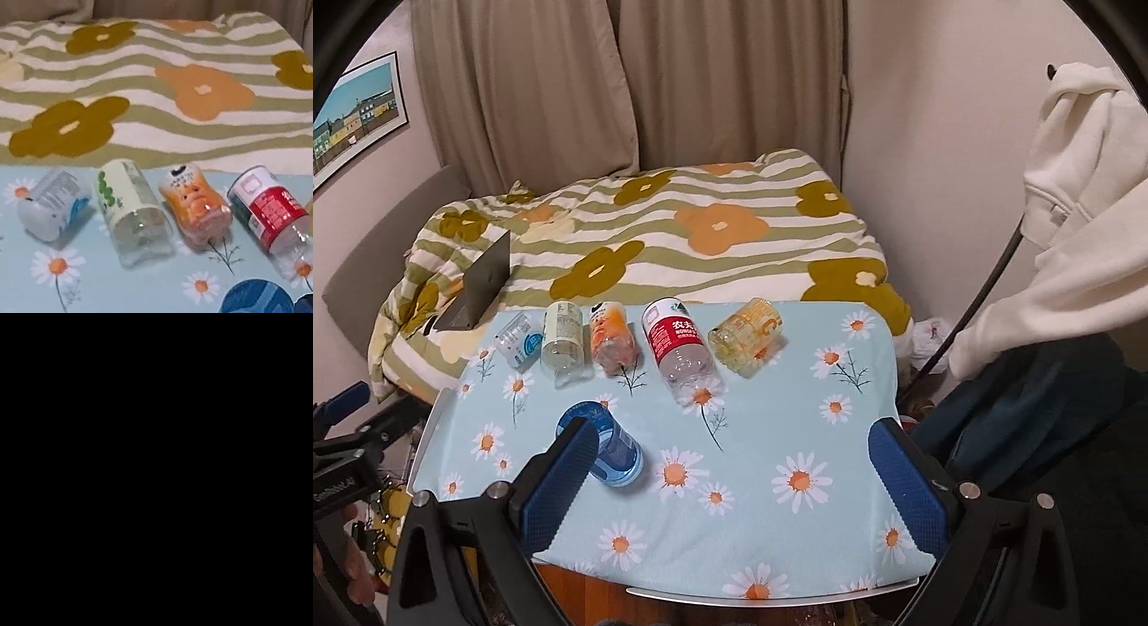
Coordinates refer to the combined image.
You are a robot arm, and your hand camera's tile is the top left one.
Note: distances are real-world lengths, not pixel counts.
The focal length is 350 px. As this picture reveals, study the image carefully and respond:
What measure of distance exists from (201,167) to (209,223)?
0.326m

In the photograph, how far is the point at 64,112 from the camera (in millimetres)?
917

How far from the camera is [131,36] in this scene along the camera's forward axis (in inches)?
47.01

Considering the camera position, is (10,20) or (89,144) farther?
(10,20)

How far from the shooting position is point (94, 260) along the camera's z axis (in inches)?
15.12

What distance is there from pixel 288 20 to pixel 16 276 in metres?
1.594

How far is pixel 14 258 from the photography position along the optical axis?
37.7 centimetres

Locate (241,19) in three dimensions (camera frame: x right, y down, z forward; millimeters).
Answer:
(358, -583, 1392)

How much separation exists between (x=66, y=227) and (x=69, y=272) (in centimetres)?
5.3

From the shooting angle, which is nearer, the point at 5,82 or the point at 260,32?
the point at 5,82

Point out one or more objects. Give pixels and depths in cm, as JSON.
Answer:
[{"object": "flowered quilt", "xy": [90, 94], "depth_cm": 96.1}]

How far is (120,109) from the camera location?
87.6cm

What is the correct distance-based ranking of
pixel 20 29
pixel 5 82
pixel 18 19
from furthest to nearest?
pixel 18 19 > pixel 20 29 > pixel 5 82

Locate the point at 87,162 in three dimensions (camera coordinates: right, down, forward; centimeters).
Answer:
(-14.6, 1.1, 74.3)

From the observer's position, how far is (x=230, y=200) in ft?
1.425

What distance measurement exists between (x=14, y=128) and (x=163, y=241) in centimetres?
62.1

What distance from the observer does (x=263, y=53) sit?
122.6 cm

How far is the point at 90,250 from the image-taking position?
394 millimetres
